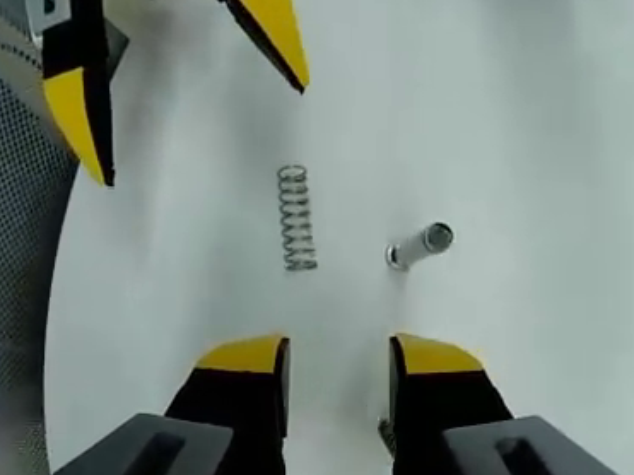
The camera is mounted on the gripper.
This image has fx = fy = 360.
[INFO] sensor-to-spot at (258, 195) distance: 188 mm
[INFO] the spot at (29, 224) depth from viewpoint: 187 mm
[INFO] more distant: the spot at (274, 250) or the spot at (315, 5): the spot at (315, 5)
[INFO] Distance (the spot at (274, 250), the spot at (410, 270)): 71 mm
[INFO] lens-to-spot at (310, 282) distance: 180 mm
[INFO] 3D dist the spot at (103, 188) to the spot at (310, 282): 131 mm
